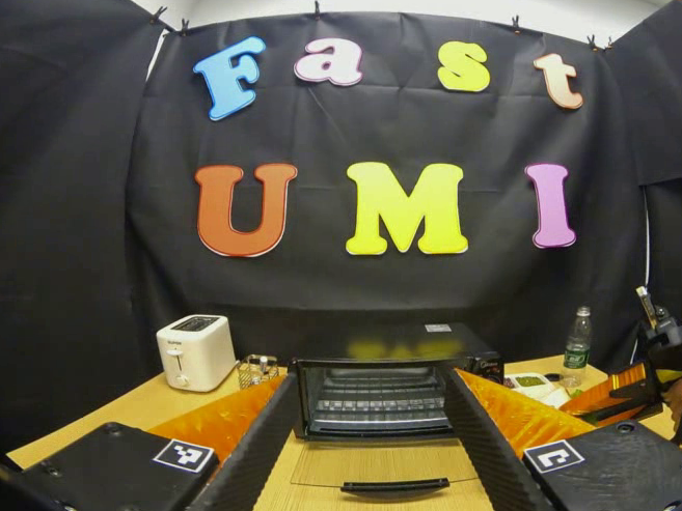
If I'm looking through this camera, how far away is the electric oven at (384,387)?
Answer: I'd say 23.4 in.
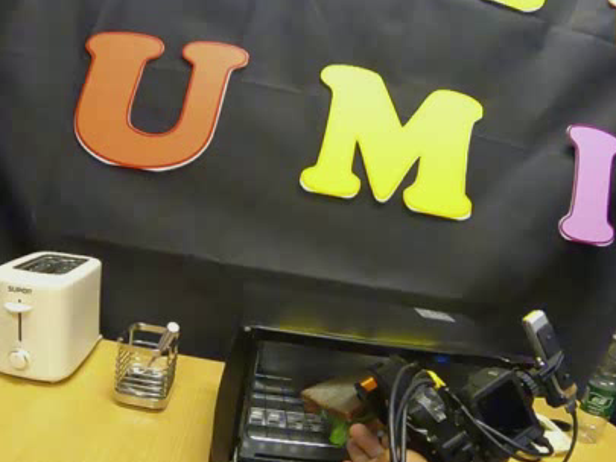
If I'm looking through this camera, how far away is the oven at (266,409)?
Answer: I'd say 20.0 in.
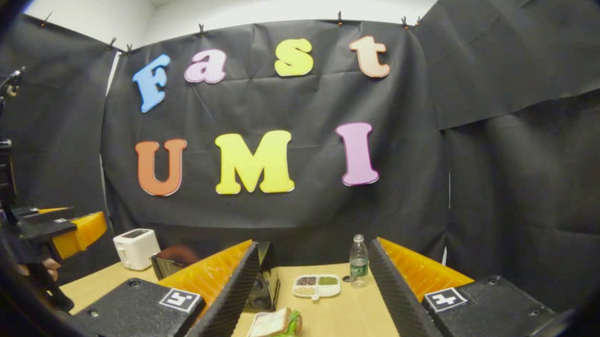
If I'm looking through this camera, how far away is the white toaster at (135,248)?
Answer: I'd say 29.7 in.
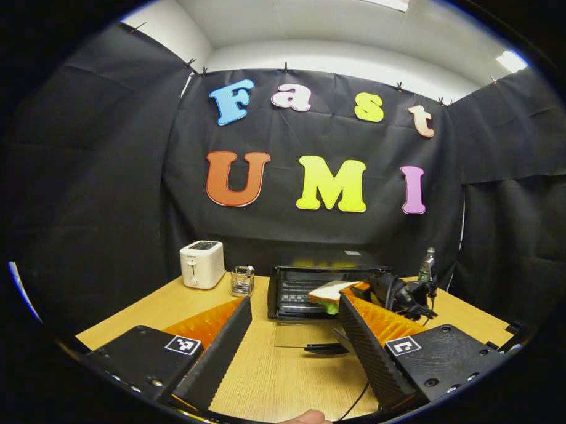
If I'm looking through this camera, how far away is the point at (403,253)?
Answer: I'd say 32.0 in.
